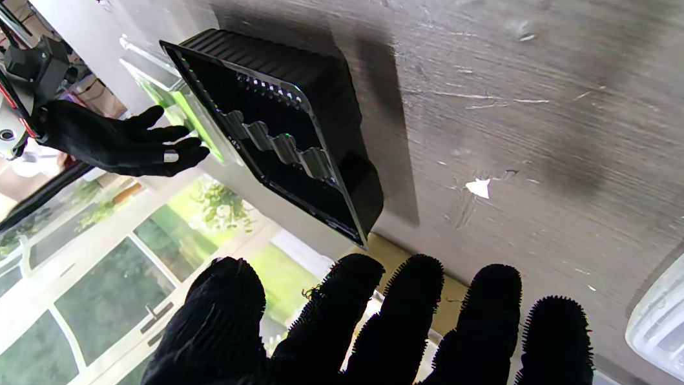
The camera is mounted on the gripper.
How far away from the viewer does the spot at column 532, row 207 sit?
Answer: 0.174 m
What is the range offset of the spot at column 8, row 283 behind the spot at column 288, row 309?
Answer: 0.206 m
The spot at column 143, row 354 or the spot at column 503, row 72, which one's closer?
Answer: the spot at column 503, row 72
